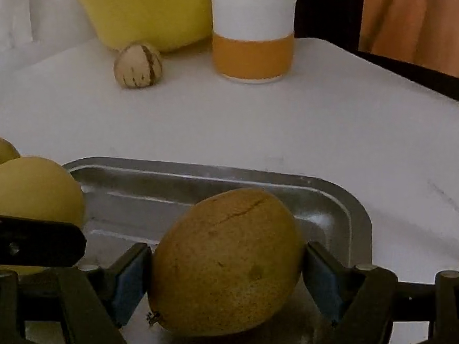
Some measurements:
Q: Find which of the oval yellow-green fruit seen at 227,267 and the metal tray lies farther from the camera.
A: metal tray
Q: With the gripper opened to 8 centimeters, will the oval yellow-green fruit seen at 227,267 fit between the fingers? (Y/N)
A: Y
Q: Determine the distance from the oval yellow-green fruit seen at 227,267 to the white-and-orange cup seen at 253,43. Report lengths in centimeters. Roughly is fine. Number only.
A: 26
